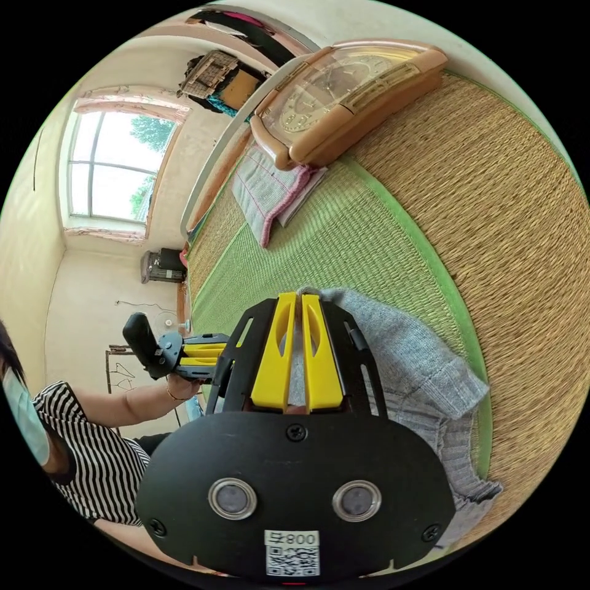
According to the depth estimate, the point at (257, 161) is 17.0 inches from the camera.
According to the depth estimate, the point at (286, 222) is 13.3 inches from the camera.
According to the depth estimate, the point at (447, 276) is 6.1 inches from the camera.
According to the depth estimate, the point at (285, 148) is 9.8 inches from the camera.
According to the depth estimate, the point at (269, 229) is 14.0 inches from the camera.
